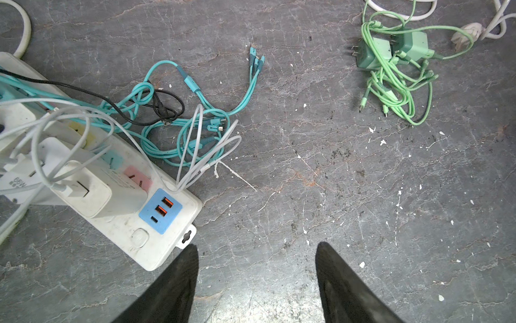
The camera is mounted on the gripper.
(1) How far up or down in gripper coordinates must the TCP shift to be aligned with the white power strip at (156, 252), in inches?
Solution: Down 3.2 inches
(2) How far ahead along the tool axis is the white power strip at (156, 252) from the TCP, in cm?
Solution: Roughly 6.4 centimetres
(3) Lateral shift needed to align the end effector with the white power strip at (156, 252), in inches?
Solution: Left 4.1 inches
